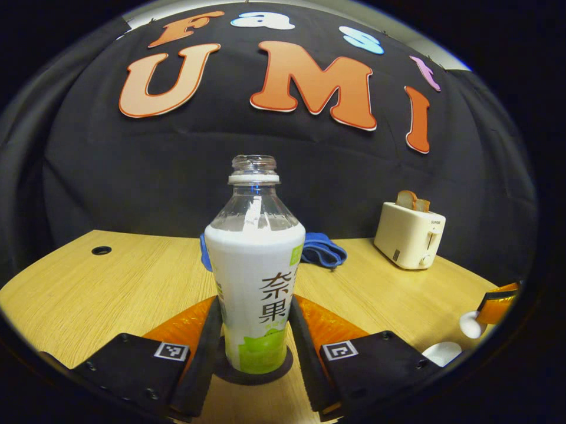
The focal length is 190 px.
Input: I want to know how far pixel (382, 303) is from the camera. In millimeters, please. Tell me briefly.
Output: Relative to the camera, pixel (382, 303) sits at a depth of 265 mm.
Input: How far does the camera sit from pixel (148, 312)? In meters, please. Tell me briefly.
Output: Pixel (148, 312) lies at roughly 0.172 m from the camera.
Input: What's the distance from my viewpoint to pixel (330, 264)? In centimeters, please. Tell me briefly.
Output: From the lens, pixel (330, 264) is about 38.7 cm away.
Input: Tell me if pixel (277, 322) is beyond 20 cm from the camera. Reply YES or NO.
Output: NO
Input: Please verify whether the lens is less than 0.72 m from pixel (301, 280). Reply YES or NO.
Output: YES
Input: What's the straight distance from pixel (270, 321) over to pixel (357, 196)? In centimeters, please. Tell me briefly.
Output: The vector from pixel (270, 321) to pixel (357, 196) has a length of 51.3 cm.
